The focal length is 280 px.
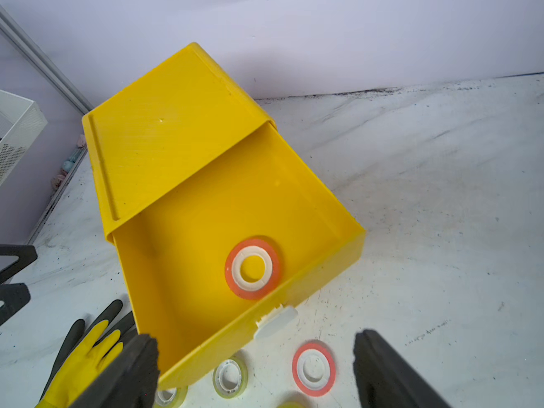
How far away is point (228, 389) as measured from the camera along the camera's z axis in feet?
1.21

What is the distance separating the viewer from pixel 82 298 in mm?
491

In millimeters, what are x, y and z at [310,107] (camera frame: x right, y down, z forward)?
(77, -185, 568)

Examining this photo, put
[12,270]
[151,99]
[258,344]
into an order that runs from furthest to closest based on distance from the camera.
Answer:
[258,344], [151,99], [12,270]

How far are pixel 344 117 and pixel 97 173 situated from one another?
1.399 feet

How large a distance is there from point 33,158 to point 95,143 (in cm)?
52.3

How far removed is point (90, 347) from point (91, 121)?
30.9 centimetres

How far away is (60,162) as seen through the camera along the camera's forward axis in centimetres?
72.4

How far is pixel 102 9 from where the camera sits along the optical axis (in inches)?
19.99

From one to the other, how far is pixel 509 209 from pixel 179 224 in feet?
1.40

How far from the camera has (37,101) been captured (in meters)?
0.65

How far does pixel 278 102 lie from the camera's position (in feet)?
1.97

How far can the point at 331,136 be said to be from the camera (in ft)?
1.71

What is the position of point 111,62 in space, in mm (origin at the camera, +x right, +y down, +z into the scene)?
(-379, -312, 615)

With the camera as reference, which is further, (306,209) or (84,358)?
(84,358)

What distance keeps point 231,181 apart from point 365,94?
14.27 inches

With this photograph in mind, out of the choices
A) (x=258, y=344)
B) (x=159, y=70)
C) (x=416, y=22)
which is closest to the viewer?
(x=159, y=70)

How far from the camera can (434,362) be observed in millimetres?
337

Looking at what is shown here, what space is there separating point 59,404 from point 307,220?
16.71 inches

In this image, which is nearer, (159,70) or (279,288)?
(279,288)

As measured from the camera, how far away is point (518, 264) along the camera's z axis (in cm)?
36.2

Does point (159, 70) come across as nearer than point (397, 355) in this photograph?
No

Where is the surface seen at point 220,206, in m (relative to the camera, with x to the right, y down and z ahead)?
(-0.059, 0.001, 0.314)
